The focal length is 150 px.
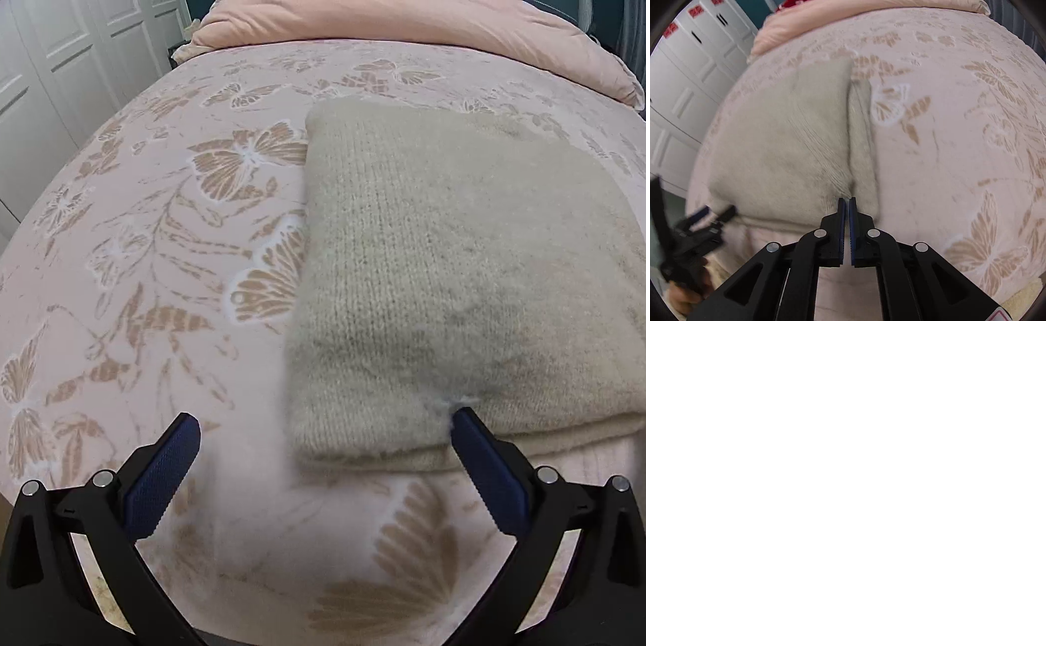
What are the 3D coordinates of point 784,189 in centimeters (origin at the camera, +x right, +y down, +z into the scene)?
(-5.9, 2.2, 13.2)

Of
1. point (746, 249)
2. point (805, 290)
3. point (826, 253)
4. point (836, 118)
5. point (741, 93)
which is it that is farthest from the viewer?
point (741, 93)

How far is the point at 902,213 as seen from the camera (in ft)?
0.45

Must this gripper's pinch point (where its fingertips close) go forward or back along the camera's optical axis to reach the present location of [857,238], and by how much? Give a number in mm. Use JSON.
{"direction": "back", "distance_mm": 52}

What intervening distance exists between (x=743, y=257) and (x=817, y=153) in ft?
0.71

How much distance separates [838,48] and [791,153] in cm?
37.4

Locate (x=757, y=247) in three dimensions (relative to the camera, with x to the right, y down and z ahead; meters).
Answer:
(-0.131, 0.118, 0.169)

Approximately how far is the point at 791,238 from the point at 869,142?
0.478 ft

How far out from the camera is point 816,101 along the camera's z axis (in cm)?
15.9

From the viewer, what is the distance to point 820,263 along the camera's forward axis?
65 mm

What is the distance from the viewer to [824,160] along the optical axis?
0.13 m

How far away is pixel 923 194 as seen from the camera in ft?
0.45

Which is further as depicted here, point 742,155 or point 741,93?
point 741,93

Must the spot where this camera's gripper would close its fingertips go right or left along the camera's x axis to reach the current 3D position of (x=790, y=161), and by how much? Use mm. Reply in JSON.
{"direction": "left", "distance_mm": 57}

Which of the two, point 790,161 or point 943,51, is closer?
point 790,161

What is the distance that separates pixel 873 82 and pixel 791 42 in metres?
0.74

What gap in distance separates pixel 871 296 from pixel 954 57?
416 mm

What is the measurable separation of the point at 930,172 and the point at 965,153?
5.2cm

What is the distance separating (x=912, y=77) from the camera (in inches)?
8.03

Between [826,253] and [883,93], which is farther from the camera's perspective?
[883,93]

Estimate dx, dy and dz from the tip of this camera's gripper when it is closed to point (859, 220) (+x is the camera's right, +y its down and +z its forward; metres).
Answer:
(0.006, -0.002, -0.036)

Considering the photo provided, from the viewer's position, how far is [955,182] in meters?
0.13

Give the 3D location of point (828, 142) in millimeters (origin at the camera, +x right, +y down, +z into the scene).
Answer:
(-18, -21, 139)

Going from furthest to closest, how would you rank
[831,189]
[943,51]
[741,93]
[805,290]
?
1. [741,93]
2. [943,51]
3. [831,189]
4. [805,290]

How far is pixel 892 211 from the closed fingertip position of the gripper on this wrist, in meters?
0.04

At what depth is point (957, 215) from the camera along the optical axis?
4.61 inches

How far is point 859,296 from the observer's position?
0.11 metres
